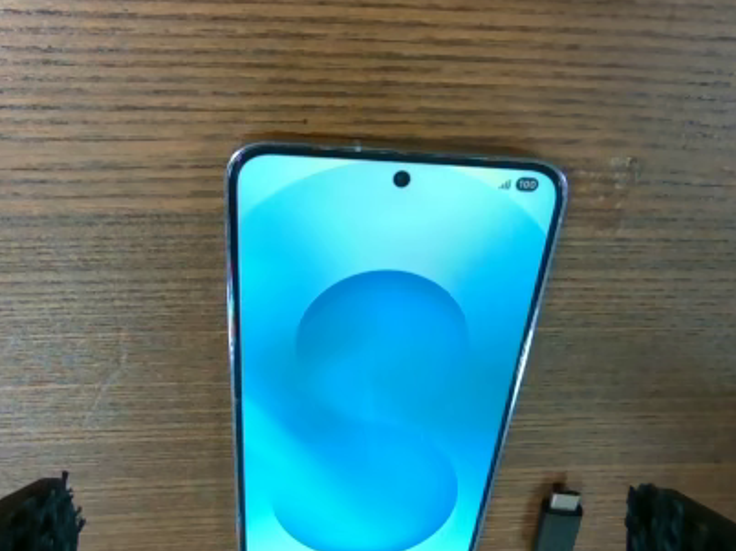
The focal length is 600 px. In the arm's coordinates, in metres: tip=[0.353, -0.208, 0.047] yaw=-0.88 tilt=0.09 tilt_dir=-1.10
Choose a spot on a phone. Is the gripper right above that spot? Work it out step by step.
Phone: at (372, 341)
Where the gripper would land: (341, 352)
Gap right in the image ≈ 0.007 m
Gap up in the image ≈ 0.002 m
Image right, in the arm's axes = (cos(yaw), sin(yaw)) = (cos(-0.88), sin(-0.88)) = (0.637, -0.771)
Image up, in the arm's axes = (-sin(yaw), cos(yaw)) = (0.771, 0.637)
Move = gap right × image right + gap up × image up = 0.007 × (0.637, -0.771) + 0.002 × (0.771, 0.637) = (0.006, -0.004) m
Target = tip + move = (0.353, -0.208) + (0.006, -0.004) = (0.359, -0.212) m
Distance to move = √(0.006² + (-0.004)²) = 0.007 m
Lined up (within 0.02 m)? 0.007 < 0.02, so yes
